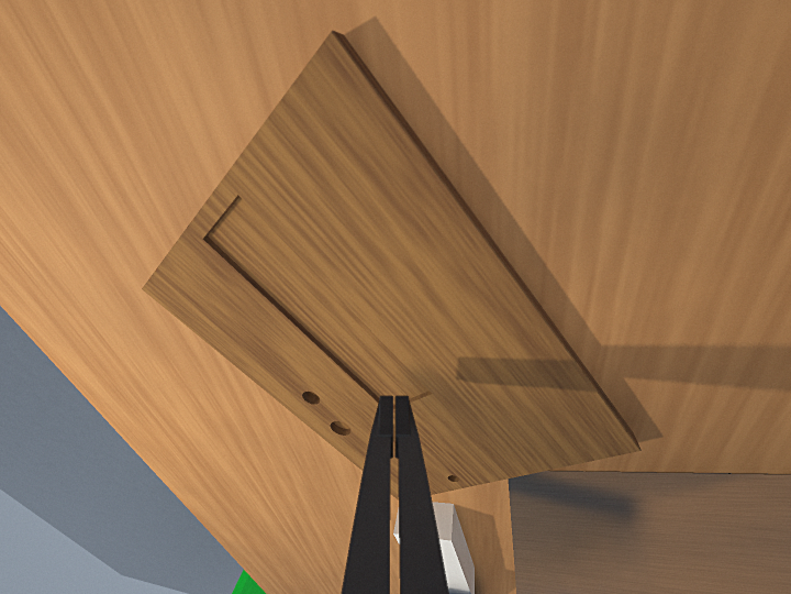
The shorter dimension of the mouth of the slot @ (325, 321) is 3.2 cm.
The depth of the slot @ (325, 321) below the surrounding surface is 0.3 cm.
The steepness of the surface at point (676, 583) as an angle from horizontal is 90 degrees.
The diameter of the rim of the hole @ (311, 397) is 1.1 cm.
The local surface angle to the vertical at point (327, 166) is 90 degrees.
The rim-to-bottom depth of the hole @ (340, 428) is 0.5 cm.
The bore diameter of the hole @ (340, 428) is 1.4 cm.
